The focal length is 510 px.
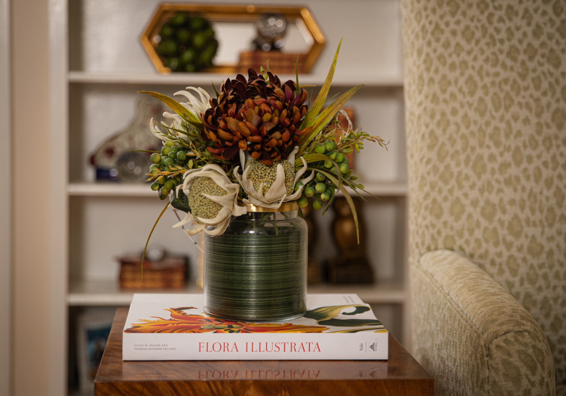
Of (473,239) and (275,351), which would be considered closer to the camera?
(275,351)

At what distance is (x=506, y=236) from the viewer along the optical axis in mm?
1127

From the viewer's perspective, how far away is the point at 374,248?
209 centimetres

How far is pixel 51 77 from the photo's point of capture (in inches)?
67.2

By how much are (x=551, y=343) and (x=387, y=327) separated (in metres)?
1.03

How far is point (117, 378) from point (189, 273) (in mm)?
1445

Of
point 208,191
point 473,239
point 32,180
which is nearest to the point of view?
point 208,191

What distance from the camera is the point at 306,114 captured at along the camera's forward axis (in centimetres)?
72

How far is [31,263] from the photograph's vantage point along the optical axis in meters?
1.79

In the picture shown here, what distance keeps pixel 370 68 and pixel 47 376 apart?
168cm

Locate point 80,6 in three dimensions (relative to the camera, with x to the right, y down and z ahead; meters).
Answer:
(-0.77, -0.73, 1.94)

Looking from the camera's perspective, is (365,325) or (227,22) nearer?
(365,325)

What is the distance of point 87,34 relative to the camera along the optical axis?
195cm

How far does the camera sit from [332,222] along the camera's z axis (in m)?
1.99

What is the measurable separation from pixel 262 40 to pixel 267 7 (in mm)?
159

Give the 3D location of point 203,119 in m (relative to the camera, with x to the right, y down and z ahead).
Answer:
(-0.10, -0.10, 0.67)

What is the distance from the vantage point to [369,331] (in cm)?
68

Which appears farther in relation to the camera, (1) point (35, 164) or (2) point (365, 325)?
(1) point (35, 164)

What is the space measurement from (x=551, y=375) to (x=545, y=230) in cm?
47

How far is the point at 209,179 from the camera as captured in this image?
0.66 metres

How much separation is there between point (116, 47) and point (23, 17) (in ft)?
1.10

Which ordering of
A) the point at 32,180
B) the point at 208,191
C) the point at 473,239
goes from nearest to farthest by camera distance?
the point at 208,191
the point at 473,239
the point at 32,180

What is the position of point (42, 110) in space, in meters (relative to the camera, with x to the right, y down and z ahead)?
(-0.84, -0.31, 1.77)
